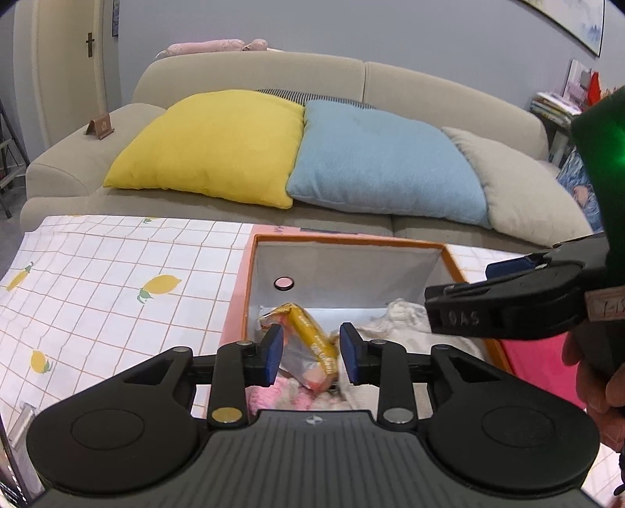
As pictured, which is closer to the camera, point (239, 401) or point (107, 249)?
point (239, 401)

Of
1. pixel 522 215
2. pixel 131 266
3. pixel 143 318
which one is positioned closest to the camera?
pixel 143 318

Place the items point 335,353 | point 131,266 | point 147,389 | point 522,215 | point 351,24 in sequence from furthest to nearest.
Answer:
point 351,24 > point 522,215 > point 131,266 > point 335,353 > point 147,389

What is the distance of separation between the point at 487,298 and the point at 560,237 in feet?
2.082

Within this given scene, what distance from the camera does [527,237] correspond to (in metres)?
0.504

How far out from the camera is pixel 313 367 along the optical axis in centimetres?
23.9

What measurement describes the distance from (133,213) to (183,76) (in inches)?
31.57

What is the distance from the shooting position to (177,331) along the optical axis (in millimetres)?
311

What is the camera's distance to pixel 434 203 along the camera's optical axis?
503 millimetres

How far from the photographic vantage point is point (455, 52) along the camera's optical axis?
0.942m

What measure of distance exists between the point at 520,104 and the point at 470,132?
486 millimetres

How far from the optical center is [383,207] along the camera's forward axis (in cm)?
50.8

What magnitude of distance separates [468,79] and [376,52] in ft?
1.498

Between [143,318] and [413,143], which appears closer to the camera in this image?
[143,318]

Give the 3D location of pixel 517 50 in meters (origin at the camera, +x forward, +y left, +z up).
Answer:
(0.860, -0.990, 1.020)

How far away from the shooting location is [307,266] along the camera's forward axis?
1.015 feet

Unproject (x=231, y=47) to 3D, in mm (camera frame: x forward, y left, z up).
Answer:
(958, 350, 911)

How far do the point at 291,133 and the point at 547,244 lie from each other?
62.6 centimetres

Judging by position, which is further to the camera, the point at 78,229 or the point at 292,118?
the point at 292,118

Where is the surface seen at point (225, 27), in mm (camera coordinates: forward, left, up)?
(928, 384, 1021)

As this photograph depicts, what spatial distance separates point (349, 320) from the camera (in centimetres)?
34.8

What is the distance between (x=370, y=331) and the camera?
0.271m

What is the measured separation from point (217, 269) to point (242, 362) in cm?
32.0
